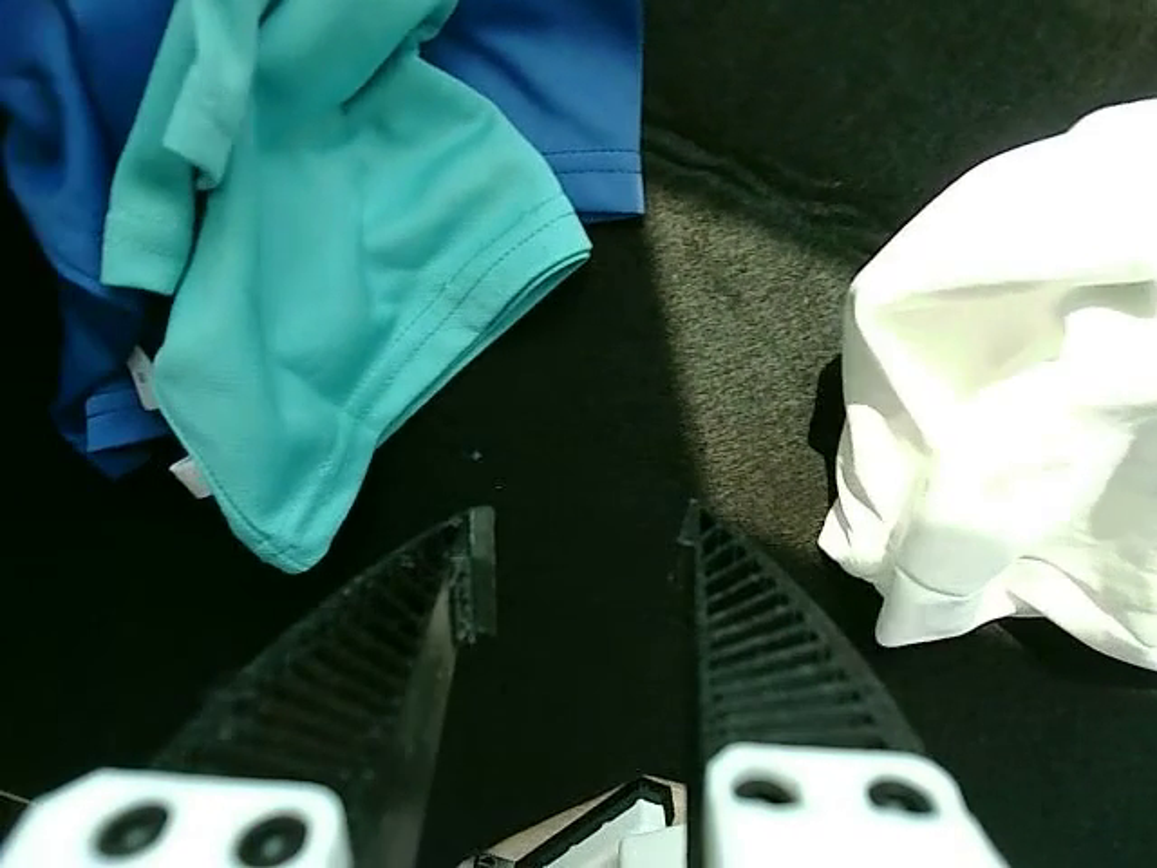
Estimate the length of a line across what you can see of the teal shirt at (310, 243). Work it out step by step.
Real size ~ 10.6 cm
Edges: (168, 328), (511, 126)
Apparent size = sqrt((511 - 168)**2 + (328 - 126)**2) = 398 px
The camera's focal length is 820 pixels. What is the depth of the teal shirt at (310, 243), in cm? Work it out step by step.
Depth = focal length * real size / apparent size = 820 * 10.6 / 398 = 21.8 cm
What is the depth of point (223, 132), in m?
0.19
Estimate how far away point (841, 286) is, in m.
0.26
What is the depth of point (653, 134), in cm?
25.0
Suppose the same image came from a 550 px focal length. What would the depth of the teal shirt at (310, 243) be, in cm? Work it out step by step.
Depth = focal length * real size / apparent size = 550 * 10.6 / 398 = 14.6 cm
